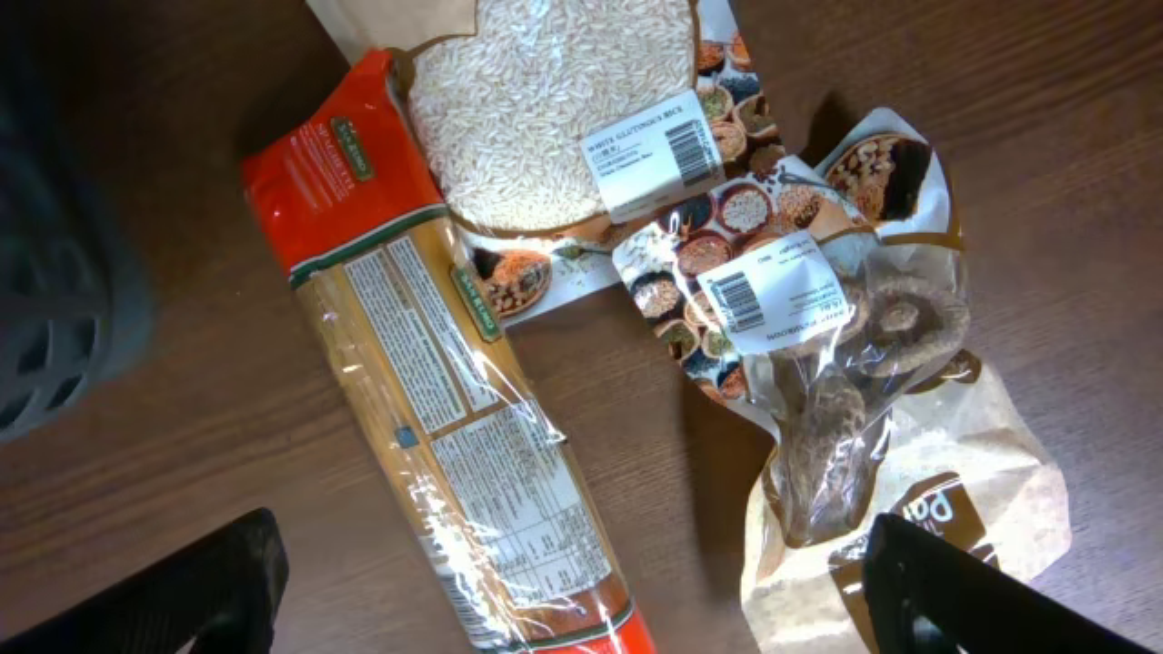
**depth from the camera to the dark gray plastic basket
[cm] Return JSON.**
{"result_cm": 22.3}

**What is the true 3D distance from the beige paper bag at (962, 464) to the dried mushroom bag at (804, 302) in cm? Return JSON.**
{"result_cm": 11.1}

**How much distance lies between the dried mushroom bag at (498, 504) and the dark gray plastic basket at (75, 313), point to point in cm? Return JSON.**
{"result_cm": 17.8}

